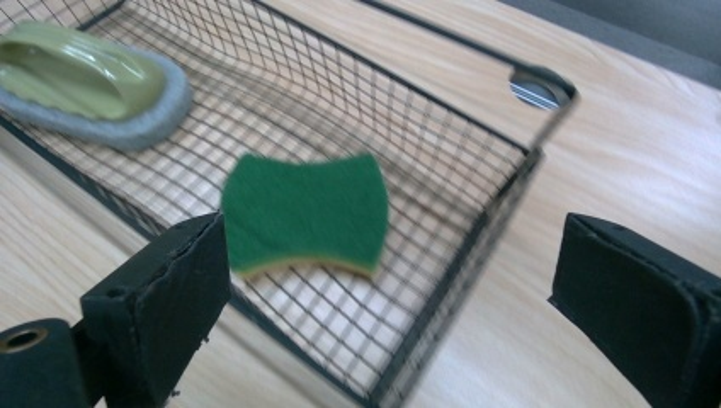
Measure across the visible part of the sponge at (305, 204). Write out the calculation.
Actual size: about 6.2 cm
Edges: (305, 164), (305, 262)
Size in pixels = 262 - 164 = 98 px
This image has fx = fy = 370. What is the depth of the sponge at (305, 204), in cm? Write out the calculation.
Depth = focal length * actual size / size in pixels = 370 * 6.2 / 98 = 23.4 cm
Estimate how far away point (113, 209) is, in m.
0.156
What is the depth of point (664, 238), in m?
0.247
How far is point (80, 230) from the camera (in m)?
0.237
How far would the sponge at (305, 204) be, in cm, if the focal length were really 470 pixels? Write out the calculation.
Depth = focal length * actual size / size in pixels = 470 * 6.2 / 98 = 29.7 cm
